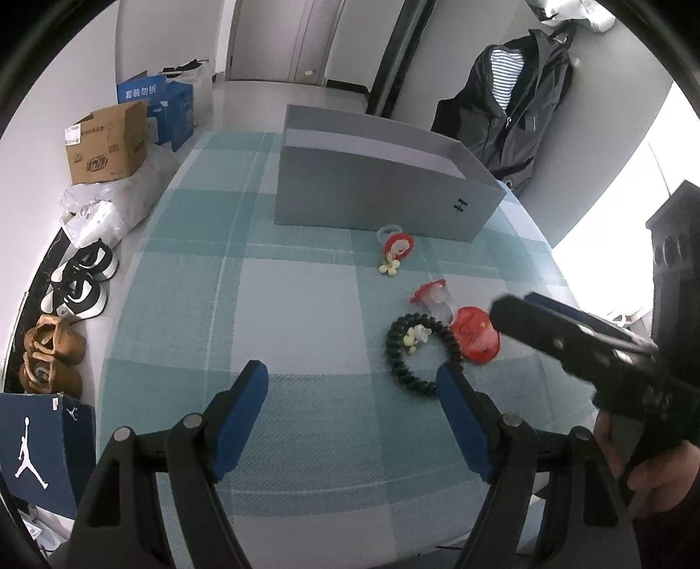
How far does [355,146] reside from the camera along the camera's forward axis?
0.231 metres

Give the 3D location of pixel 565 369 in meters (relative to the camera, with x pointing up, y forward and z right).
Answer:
(-0.028, 0.080, 0.086)

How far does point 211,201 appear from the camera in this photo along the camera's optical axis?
0.180m

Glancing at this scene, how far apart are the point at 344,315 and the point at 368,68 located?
2428 mm

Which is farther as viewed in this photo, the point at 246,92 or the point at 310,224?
the point at 246,92

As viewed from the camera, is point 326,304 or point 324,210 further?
point 324,210

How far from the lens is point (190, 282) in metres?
0.140

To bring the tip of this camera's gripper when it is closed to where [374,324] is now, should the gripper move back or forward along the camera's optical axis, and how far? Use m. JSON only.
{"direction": "forward", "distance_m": 0.029}

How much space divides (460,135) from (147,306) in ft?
1.719

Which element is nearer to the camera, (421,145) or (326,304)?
(326,304)

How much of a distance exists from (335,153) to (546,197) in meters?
0.465

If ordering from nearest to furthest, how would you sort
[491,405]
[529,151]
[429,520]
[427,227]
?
1. [491,405]
2. [429,520]
3. [427,227]
4. [529,151]

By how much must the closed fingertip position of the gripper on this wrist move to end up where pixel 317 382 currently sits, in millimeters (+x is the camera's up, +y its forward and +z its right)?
(-8, 0, -17)

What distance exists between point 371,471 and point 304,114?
0.264 m

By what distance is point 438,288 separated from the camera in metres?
0.167

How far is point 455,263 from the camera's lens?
0.212 meters

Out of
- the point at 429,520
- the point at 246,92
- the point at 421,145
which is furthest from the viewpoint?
the point at 246,92

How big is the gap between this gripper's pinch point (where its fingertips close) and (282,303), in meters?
0.054

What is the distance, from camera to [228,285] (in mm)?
147

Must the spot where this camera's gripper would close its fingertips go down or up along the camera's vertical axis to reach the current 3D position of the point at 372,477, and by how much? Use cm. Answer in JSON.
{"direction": "down", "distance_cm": 5.2}

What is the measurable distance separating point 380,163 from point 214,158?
172 mm

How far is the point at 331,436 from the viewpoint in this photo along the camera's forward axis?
11.7 cm

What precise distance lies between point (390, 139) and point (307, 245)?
0.145 m

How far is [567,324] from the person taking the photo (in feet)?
0.276

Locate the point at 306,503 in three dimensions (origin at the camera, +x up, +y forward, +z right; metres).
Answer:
(-0.093, 0.095, -0.020)

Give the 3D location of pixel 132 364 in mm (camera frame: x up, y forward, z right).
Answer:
(-35, 104, -115)

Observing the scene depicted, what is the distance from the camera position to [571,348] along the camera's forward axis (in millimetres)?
78
